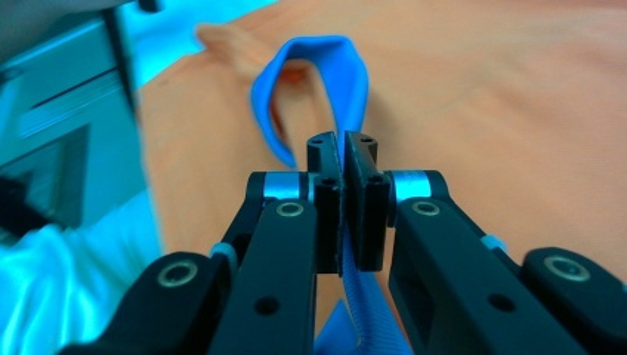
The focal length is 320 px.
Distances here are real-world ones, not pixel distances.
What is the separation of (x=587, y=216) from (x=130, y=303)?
0.169 meters

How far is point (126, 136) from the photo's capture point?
4.179ft

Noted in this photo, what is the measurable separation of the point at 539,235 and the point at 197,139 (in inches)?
8.21

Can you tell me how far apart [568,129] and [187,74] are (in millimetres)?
277

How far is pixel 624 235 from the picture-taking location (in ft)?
0.420

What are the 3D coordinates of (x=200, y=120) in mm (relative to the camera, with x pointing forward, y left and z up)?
(241, 85, 42)

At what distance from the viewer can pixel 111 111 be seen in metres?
1.417

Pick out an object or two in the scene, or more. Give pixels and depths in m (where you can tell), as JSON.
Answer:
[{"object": "orange shirt", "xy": [481, 96], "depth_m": 0.189}, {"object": "blue collar", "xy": [333, 82]}]

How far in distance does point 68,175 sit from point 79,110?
1.430 feet

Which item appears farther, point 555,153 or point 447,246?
point 555,153

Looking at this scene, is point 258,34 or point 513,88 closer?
point 513,88

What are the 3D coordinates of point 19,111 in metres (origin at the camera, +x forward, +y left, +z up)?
(1.648, 1.513, 0.337)

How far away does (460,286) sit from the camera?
0.052m

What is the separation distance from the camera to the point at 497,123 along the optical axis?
17.5 centimetres

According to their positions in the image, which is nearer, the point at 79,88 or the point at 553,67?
the point at 553,67

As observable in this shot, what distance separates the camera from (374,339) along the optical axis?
0.109 m

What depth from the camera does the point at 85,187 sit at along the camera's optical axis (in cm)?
116.3

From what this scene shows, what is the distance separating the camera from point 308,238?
65 mm
